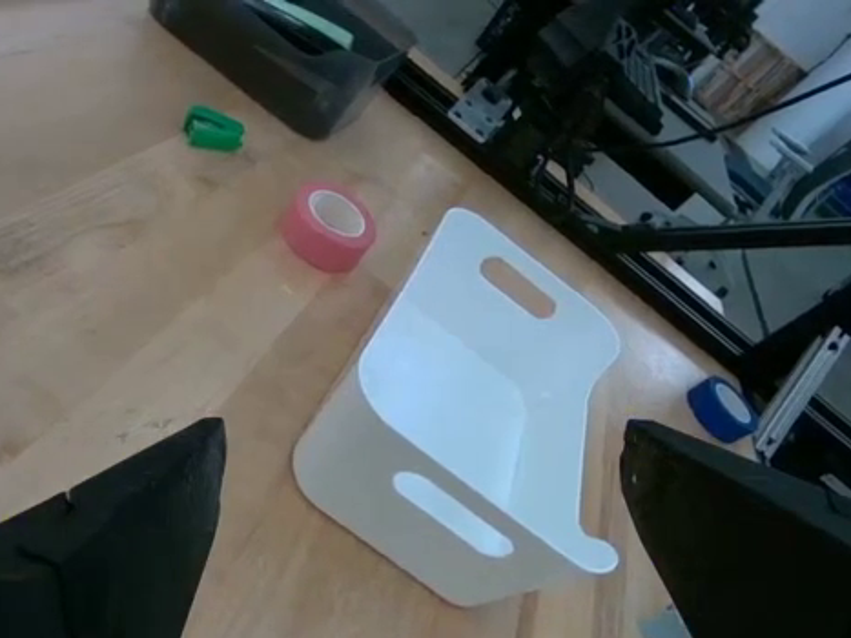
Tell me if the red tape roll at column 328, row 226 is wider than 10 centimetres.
No
